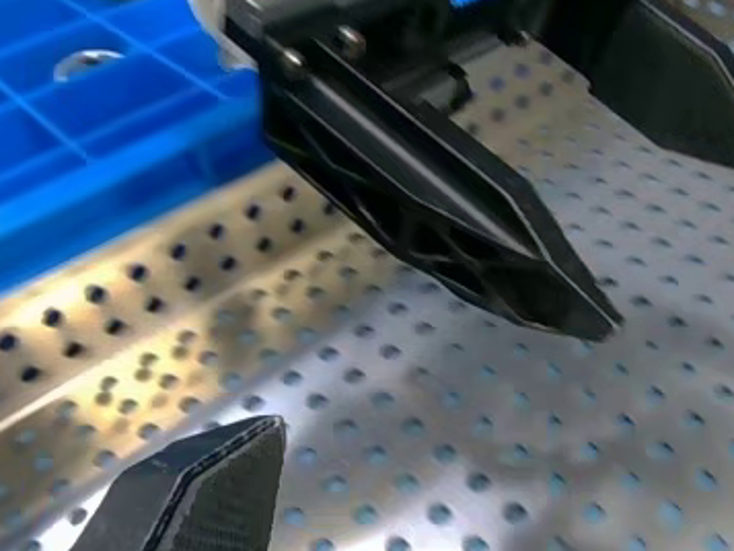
Q: Camera-to-surface at (362, 473) range? Answer in a sentence.
A: Along the camera's viewing axis, the surface at (362, 473) is 23.5 centimetres out.
Q: Would you say the surface at (299, 11) sits under 32 centimetres away from the camera? True or false?
A: True.
Q: Estimate how far from the lens the surface at (307, 225) is. Answer in a sentence.
A: The surface at (307, 225) lies at roughly 31.1 centimetres from the camera.
Q: Tell me which of the surface at (675, 426) and the surface at (62, 262) sits nearer to the lens. Answer in a sentence.
A: Of the surface at (675, 426) and the surface at (62, 262), nearest the camera position is the surface at (675, 426).
Q: what's the real distance the surface at (362, 473) to the surface at (675, 426)
Answer in a sentence.
A: The real-world distance between the surface at (362, 473) and the surface at (675, 426) is approximately 9.3 centimetres.
Q: What's the camera depth reading for the surface at (332, 500)? Answer in a sentence.
A: Along the camera's viewing axis, the surface at (332, 500) is 23.0 centimetres out.
Q: distance camera the surface at (264, 299)
Answer in a sentence.
A: In this image, the depth of the surface at (264, 299) is roughly 29.4 centimetres.
Q: Please compute the straight-line distance between the surface at (62, 262) and the surface at (332, 500). Answer in a sentence.
A: The surface at (332, 500) lies at a distance from the surface at (62, 262) of about 11.3 centimetres.
